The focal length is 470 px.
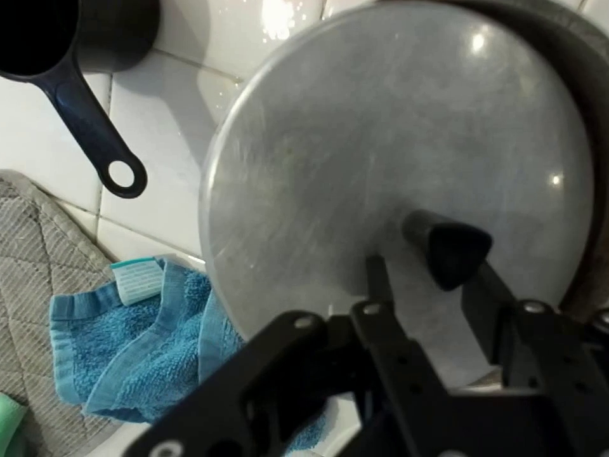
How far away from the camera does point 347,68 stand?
154 mm

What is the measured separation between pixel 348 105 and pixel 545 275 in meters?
0.099

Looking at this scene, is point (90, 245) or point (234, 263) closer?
point (234, 263)

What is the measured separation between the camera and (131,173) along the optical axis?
0.814 ft

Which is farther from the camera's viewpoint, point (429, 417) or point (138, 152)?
point (138, 152)

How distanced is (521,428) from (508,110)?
0.113m

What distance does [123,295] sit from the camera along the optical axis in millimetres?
301

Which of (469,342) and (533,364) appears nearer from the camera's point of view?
(533,364)

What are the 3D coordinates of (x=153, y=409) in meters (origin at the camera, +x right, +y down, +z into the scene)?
(-0.092, 0.111, 0.295)

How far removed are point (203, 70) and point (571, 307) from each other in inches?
8.46

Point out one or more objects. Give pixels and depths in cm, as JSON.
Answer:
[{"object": "grey quilted mat", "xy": [11, 273], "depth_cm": 34.1}, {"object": "round grey metal lid", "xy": [328, 159], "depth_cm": 16.1}, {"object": "dark knob", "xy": [458, 254], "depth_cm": 14.9}]

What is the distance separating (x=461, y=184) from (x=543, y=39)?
0.189 ft

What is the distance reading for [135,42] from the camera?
247mm

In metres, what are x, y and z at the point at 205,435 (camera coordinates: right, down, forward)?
(-0.018, 0.037, 0.086)

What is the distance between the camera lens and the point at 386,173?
16.3cm

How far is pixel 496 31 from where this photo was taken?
0.148m

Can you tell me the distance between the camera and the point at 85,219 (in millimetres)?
317

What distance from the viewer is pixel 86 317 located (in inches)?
11.97
